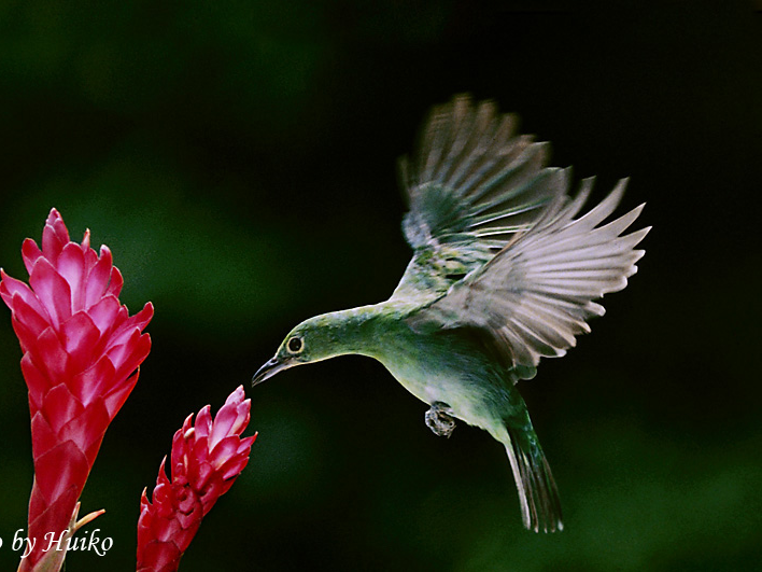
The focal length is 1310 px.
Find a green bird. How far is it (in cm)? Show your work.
Location: (485, 287)
Endpoints: (447, 435), (514, 119)
Size in pixels = √((514 - 447)² + (435 - 119)²) = 323 px
Actual size ≈ 16.3 cm
Depth = focal length · actual size / size in pixels = 1310 · 16.3 / 323 = 66.1 cm
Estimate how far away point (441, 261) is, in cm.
68.9
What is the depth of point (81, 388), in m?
0.478
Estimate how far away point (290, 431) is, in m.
0.880
